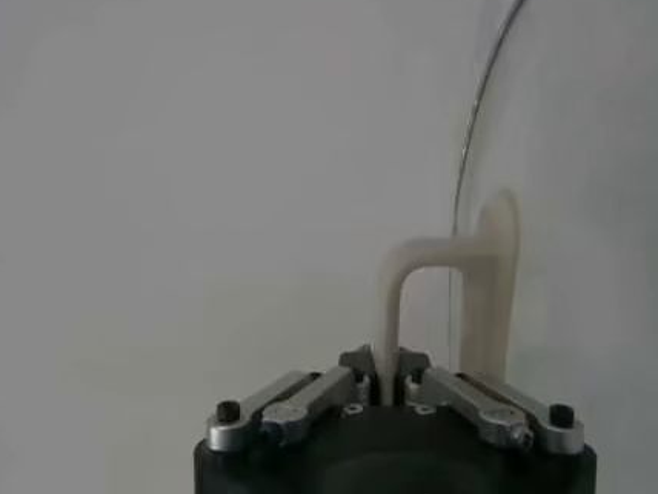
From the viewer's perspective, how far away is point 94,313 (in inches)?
19.33

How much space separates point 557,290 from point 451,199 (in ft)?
0.52

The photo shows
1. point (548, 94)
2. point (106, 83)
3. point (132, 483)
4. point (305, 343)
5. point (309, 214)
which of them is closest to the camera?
point (548, 94)

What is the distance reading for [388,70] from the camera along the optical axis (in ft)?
1.31

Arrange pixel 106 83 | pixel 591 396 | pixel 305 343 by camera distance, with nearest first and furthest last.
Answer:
pixel 591 396, pixel 106 83, pixel 305 343

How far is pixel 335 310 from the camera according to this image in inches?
20.02

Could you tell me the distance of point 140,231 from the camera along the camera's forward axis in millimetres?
455

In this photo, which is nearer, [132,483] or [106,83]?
[106,83]

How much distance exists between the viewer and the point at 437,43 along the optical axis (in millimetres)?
393

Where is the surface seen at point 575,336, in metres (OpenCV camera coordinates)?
(0.150, 0.054, 0.301)

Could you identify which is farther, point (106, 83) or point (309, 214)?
point (309, 214)

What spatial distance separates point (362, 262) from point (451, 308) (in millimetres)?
108

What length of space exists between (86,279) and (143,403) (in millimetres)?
157

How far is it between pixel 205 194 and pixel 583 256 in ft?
0.99

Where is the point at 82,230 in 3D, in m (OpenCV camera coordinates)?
(-0.215, -0.015, 0.450)

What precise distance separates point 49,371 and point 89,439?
9.7 centimetres

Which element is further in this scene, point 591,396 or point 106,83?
point 106,83

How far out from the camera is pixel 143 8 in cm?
37.2

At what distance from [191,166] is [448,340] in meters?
0.31

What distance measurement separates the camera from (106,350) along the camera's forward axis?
1.680 feet

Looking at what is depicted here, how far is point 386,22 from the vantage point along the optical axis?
383mm

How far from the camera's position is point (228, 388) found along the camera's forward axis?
1.787 feet

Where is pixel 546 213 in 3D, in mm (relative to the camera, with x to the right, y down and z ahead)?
(146, -23, 331)
